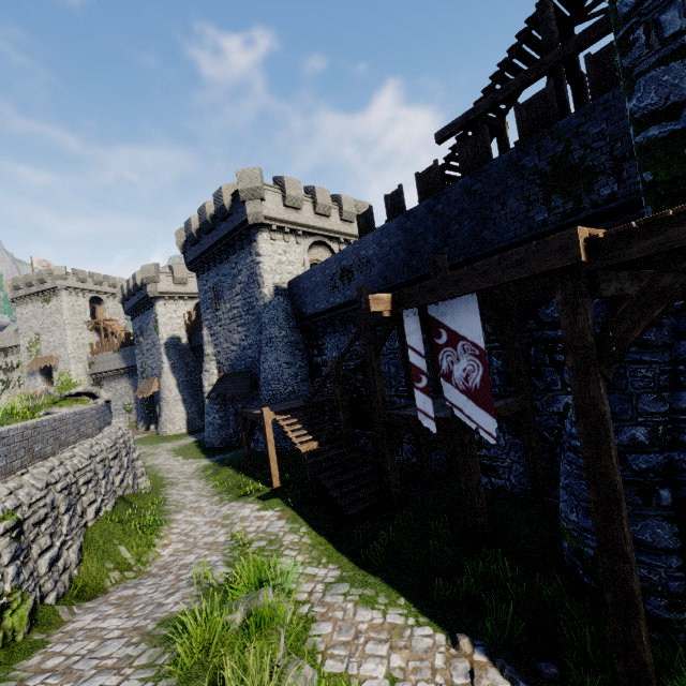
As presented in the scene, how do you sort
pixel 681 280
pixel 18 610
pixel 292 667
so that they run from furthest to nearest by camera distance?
pixel 18 610 > pixel 292 667 > pixel 681 280

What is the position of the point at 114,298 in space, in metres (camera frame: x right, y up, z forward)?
(-37.99, 7.38, 56.94)

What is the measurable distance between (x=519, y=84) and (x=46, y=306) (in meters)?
62.7

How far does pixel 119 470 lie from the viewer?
42.0ft

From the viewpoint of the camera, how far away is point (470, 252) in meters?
11.1

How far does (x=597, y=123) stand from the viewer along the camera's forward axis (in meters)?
8.06

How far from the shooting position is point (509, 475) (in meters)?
11.3

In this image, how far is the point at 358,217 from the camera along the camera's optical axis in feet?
55.6

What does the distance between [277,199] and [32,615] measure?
2065 cm

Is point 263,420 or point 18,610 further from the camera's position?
point 263,420

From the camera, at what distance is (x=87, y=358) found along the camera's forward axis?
51156mm

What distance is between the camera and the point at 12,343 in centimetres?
5538

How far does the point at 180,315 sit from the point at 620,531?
126 feet

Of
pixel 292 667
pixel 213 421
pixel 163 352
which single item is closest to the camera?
pixel 292 667

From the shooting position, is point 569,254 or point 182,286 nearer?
point 569,254

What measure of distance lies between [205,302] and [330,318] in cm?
1314

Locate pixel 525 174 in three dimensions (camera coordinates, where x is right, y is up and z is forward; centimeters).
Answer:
(505, 466, 948)

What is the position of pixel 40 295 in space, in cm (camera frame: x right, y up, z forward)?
(-4406, 694, 4991)

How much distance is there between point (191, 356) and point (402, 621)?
35.3 m

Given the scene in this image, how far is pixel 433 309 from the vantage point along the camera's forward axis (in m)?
6.83

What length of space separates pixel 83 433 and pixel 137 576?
16.7ft

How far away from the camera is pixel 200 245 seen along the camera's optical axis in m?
25.4
